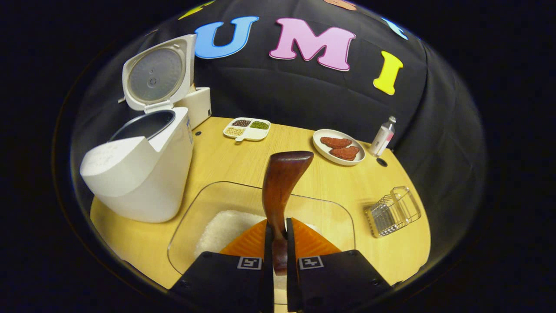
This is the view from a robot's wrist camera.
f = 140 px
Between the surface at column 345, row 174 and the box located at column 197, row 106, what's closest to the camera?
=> Pretty sure it's the surface at column 345, row 174.
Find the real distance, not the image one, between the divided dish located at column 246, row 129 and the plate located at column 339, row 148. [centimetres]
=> Somewhere around 33.4 cm.
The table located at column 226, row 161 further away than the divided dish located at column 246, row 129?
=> Nope
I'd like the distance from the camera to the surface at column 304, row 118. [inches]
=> The camera is 25.0 in from the surface at column 304, row 118.
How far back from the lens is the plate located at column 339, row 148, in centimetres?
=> The plate located at column 339, row 148 sits about 45.0 cm away.
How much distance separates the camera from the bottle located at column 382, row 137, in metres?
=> Roughly 0.407 m from the viewpoint.
